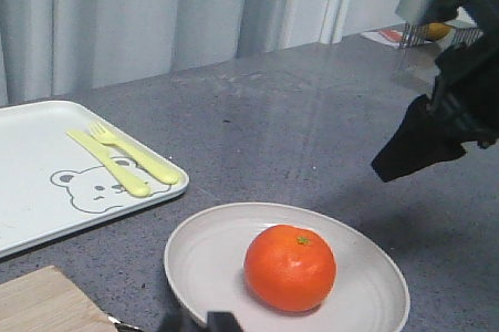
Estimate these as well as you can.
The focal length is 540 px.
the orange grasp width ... 2.8 in
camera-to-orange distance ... 16.1 in
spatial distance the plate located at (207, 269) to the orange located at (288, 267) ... 3.3 in
